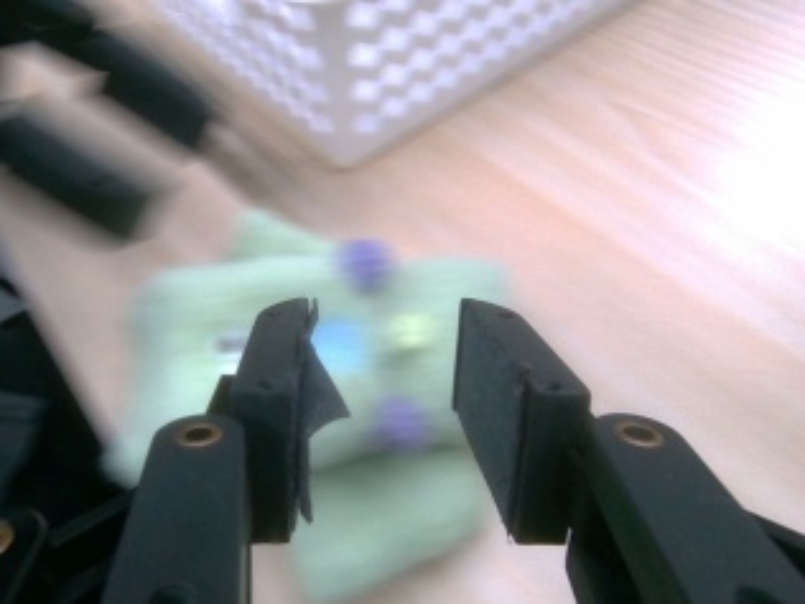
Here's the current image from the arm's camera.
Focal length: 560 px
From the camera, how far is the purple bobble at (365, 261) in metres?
0.157 m

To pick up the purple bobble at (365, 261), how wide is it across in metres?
0.015 m

